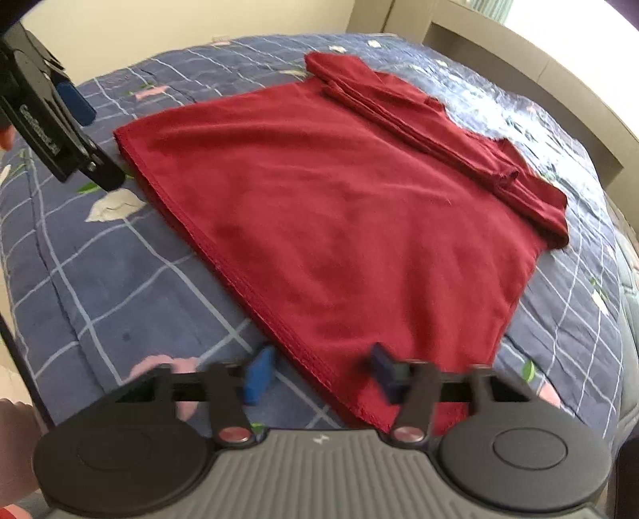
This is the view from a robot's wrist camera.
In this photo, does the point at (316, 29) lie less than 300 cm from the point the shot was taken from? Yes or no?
Yes
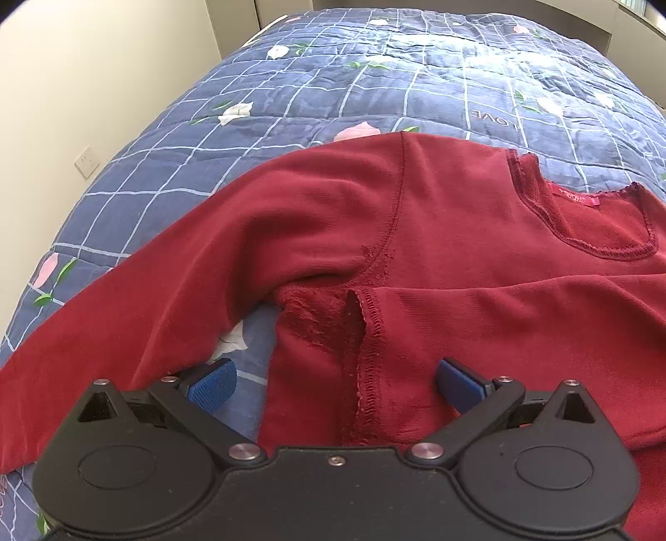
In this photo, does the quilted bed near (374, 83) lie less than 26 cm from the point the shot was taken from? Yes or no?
No
